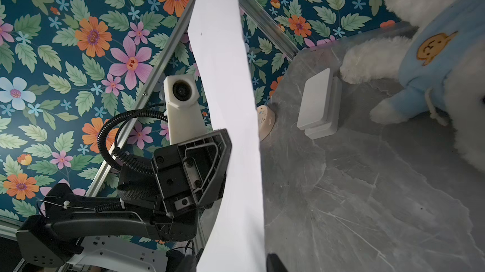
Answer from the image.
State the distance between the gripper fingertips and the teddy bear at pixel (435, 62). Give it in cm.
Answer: 33.8
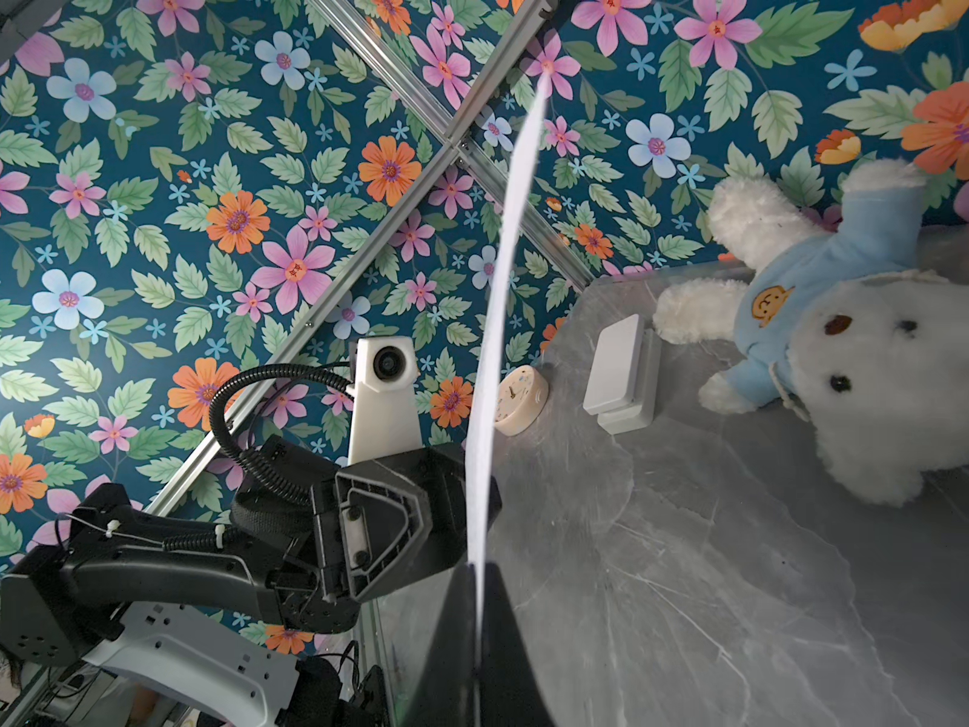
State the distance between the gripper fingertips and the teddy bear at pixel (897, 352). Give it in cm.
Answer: 30.7
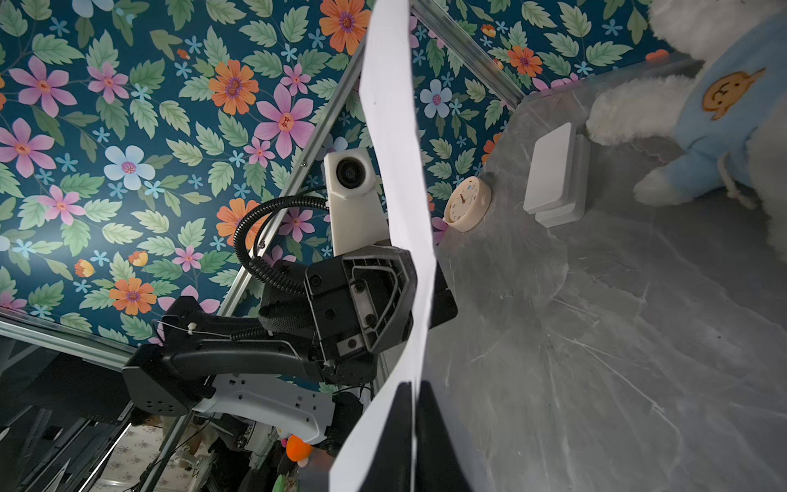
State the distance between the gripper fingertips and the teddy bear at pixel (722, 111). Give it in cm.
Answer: 34.3
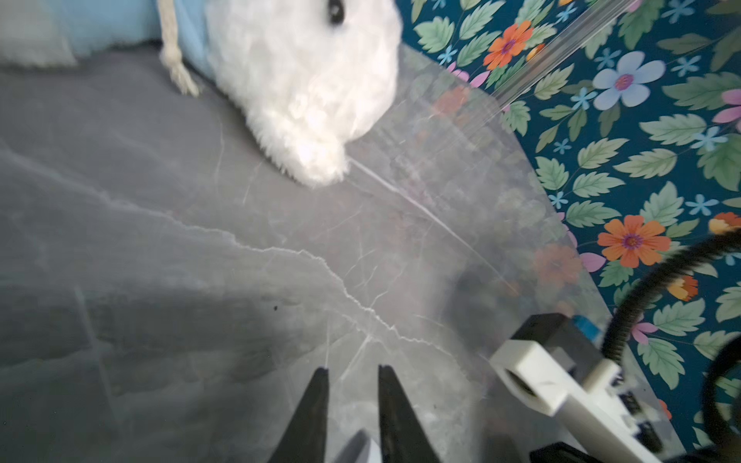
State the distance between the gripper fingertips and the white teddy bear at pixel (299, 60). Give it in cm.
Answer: 13.9
